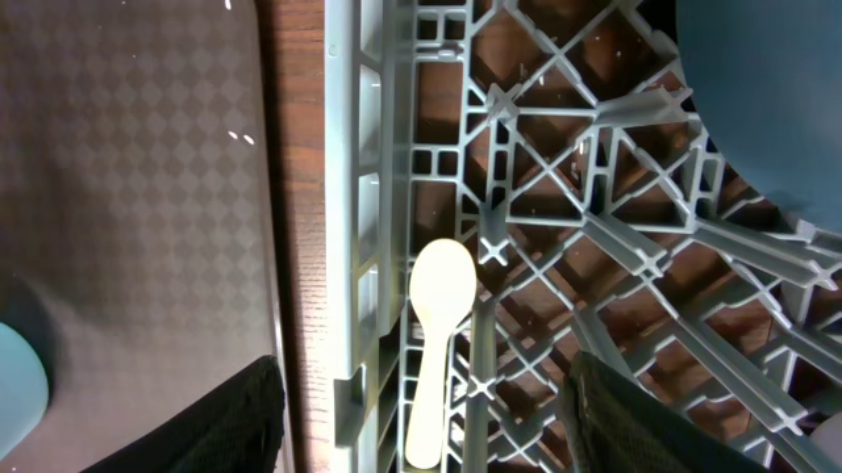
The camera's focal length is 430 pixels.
Cropping slivers off the image's upper edge, which object is lost sooner, the yellow spoon at (442, 281) or the light blue cup at (24, 389)? the yellow spoon
Does a band rising from the image's bottom edge touch the yellow spoon at (442, 281) before it touches the light blue cup at (24, 389)? no
Would pulling the light blue cup at (24, 389) to the left bring it closer to the centre of the photo? no
